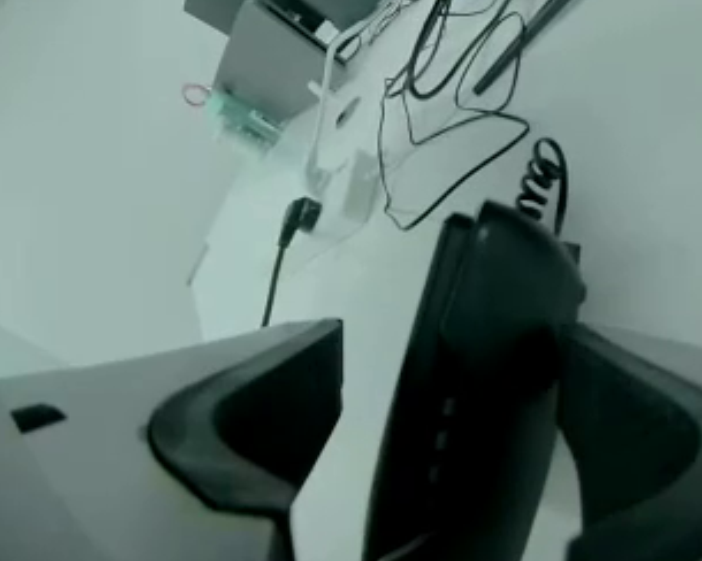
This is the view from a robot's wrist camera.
the point at (599, 49) depth from viewpoint: 14.7 cm
the point at (590, 274) camera distance: 13.9 cm
nearest pick (the point at (484, 21), the point at (641, 320)): the point at (641, 320)
real distance the point at (641, 320) to the point at (484, 21): 32.2 cm
larger camera distance the point at (445, 175) or the point at (139, 316): the point at (139, 316)
the point at (139, 109) depth estimate: 135.7 cm
